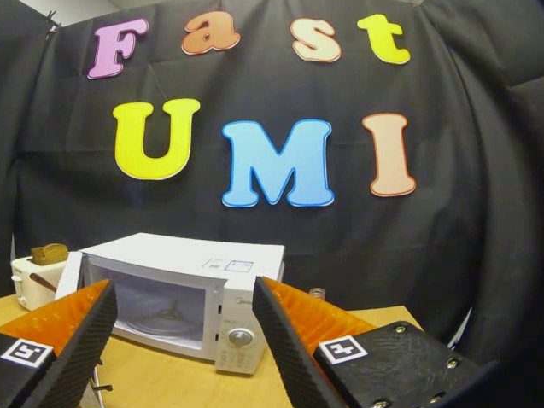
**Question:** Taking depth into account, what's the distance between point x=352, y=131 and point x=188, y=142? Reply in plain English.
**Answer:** I'd say 575 mm.

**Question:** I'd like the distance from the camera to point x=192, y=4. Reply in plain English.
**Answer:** Its depth is about 904 mm.

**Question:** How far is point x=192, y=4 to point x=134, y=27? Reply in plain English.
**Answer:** I'd say 305 mm.

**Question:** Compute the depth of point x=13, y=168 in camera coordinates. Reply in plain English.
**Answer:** Estimated at 793 mm.

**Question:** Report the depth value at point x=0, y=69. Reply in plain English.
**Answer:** Looks like 626 mm.

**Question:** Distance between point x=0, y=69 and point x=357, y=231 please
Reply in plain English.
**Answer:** 1690 mm or so.

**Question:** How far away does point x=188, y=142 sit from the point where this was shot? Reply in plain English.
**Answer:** Roughly 898 mm from the viewpoint.

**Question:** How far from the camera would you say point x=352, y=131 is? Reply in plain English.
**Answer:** I'd estimate 890 mm.

